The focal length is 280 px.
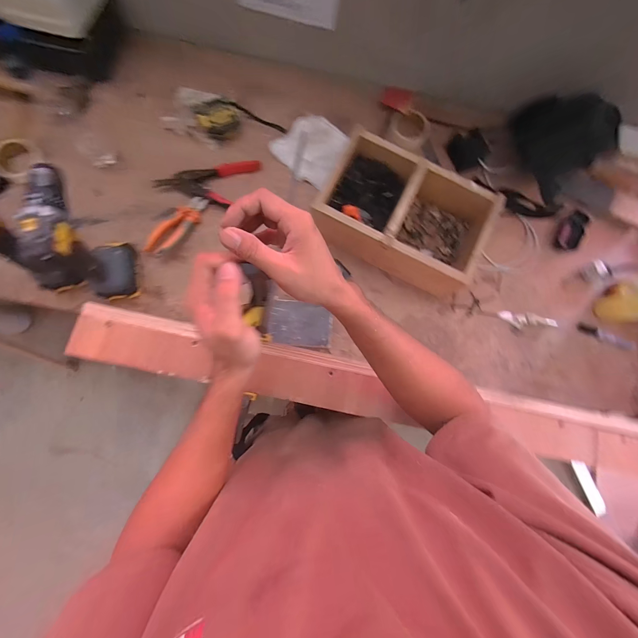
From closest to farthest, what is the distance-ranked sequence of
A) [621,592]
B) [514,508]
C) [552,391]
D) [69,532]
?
[621,592] → [514,508] → [552,391] → [69,532]

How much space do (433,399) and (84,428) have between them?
5.046 ft

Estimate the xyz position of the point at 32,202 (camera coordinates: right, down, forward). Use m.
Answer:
(-0.416, -0.168, 0.410)

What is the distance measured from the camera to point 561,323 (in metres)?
0.661

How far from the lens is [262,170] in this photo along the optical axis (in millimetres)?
681

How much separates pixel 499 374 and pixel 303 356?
46.9 centimetres

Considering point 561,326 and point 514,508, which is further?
point 561,326

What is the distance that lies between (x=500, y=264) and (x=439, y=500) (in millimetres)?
614

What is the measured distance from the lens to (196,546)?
0.814ft

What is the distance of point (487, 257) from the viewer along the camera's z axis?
0.673 m

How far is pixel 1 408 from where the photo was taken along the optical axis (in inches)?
50.73

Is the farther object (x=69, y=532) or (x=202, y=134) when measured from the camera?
(x=69, y=532)

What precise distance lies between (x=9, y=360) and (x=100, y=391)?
0.450 metres

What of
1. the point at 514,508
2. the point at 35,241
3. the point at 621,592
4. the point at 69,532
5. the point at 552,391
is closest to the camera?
the point at 621,592

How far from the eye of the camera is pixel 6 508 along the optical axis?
1149mm

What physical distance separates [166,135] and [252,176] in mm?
218

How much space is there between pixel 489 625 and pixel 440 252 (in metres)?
0.615

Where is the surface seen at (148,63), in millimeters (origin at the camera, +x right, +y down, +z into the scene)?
(-434, -649, 719)

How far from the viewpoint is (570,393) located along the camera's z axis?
64.9cm

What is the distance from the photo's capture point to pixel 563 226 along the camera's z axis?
688 millimetres

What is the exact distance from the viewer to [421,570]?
0.606ft

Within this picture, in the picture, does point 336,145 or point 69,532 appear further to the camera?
point 69,532

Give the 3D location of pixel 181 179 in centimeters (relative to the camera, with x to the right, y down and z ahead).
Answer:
(-30.0, -30.6, 61.9)
